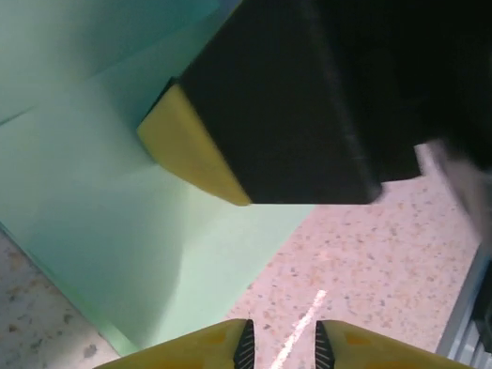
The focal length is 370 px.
Q1. Looking at this photo, which direction (right or left) should the gripper shift to avoid the paper @ x=51, y=32?
A1. Right

Q2. Determine whether a 0.09 m forward translation of the gripper leaves the fingertips short of the point level with the paper @ x=51, y=32.
A2. No

